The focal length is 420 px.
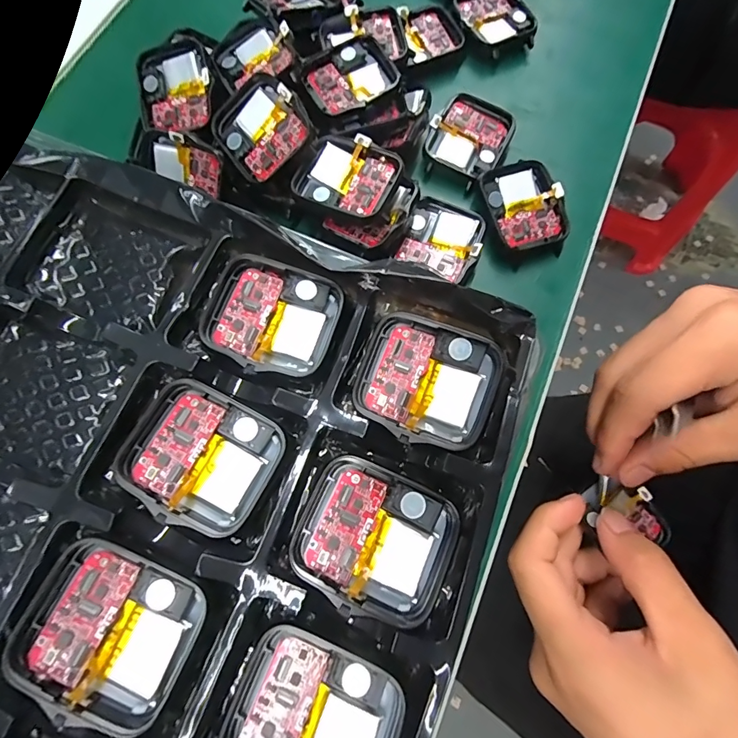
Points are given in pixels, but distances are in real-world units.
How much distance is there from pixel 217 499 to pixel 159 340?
53 mm

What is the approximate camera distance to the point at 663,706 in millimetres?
152

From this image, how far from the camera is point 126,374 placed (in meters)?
0.138

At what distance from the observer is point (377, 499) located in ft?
0.410

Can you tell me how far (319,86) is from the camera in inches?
7.95

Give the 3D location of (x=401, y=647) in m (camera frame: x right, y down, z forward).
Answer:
(0.009, 0.075, 0.113)

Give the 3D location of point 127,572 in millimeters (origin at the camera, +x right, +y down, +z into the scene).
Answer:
(-66, 56, 115)

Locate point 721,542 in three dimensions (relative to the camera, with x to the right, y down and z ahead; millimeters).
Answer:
(215, 106, 258)

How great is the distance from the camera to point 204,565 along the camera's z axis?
114 millimetres

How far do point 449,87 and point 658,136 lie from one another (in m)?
1.124

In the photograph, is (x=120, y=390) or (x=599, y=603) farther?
(x=599, y=603)

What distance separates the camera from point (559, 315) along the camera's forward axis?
195mm

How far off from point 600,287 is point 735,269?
0.335 m

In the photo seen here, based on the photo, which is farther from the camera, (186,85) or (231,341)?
(186,85)

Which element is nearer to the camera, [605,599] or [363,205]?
[363,205]

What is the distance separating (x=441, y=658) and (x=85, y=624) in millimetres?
94

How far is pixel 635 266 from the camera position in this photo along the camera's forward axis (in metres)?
0.984

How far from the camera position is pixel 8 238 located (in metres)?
0.148

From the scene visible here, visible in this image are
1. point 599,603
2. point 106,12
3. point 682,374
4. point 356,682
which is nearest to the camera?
point 356,682

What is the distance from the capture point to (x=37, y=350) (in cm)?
13.8

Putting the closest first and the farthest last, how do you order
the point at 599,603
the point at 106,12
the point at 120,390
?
the point at 120,390, the point at 599,603, the point at 106,12

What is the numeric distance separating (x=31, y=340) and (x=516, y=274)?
19.5cm

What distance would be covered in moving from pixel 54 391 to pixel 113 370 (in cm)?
1.8
